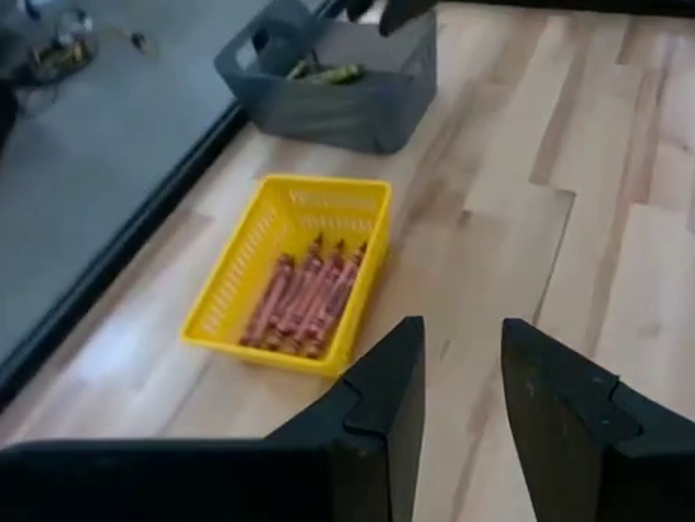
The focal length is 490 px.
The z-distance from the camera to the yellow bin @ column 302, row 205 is 413 millimetres.
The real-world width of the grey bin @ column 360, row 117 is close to 218 millimetres.
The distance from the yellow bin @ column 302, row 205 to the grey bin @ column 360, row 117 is 98 millimetres.
